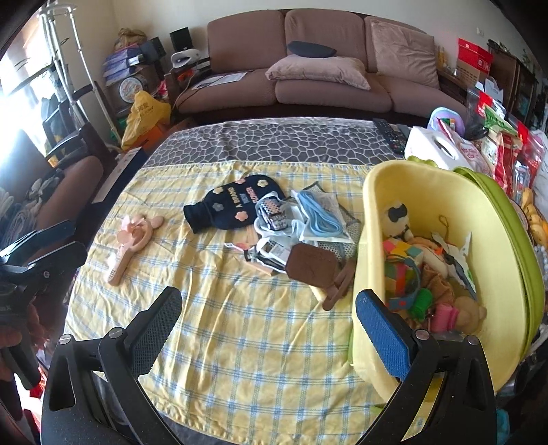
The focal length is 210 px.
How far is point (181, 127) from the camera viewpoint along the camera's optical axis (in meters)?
1.001

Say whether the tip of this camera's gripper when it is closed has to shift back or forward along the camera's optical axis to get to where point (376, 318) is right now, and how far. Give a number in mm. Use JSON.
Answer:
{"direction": "back", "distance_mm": 47}

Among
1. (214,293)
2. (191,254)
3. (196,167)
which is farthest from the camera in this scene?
(196,167)

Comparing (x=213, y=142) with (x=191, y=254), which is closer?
(x=191, y=254)

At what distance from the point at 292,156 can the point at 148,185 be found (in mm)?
372

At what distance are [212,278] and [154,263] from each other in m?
0.124

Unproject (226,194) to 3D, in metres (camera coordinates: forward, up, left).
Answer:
(0.387, 0.062, 0.079)

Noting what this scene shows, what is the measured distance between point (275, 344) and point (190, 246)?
8.30 inches

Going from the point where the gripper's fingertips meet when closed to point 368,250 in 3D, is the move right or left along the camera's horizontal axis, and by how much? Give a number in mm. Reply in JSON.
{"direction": "right", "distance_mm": 76}

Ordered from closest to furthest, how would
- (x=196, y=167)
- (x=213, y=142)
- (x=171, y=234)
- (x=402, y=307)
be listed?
1. (x=402, y=307)
2. (x=171, y=234)
3. (x=196, y=167)
4. (x=213, y=142)

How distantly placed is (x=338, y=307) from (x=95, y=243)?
53.0cm

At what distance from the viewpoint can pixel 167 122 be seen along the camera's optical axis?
103.7 centimetres

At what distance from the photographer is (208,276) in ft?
0.999

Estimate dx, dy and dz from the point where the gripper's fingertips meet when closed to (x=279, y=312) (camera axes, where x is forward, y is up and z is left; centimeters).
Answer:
(14.0, -7.8, -1.3)

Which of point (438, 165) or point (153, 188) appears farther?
point (153, 188)

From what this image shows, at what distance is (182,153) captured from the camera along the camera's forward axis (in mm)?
548

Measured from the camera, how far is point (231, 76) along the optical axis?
1053 mm

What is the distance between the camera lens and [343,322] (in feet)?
0.809

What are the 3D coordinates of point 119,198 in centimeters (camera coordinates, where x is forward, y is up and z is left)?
(46.8, 8.0, 40.7)

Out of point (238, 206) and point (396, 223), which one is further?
point (238, 206)

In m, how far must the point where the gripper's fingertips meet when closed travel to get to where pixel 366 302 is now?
0.060

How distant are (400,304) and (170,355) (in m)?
0.296

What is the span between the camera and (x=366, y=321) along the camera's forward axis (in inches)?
3.55

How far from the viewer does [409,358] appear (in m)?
0.052

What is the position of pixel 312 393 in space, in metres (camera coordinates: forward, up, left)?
(0.194, -0.201, -0.053)

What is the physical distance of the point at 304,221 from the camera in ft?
1.053

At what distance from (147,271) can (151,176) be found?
0.972 feet
